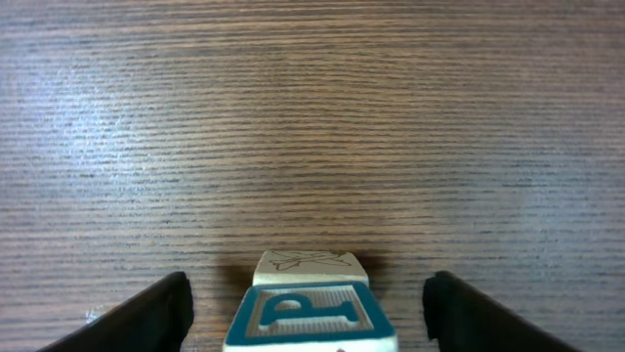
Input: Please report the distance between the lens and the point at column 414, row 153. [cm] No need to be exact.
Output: Roughly 11 centimetres.
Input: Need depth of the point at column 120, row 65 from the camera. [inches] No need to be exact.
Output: 4 inches from the camera.
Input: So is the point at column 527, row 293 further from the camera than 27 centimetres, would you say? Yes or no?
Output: No
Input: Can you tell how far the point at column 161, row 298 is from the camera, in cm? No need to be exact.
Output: Depth: 8 centimetres.
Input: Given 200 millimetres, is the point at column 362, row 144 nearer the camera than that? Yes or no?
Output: Yes
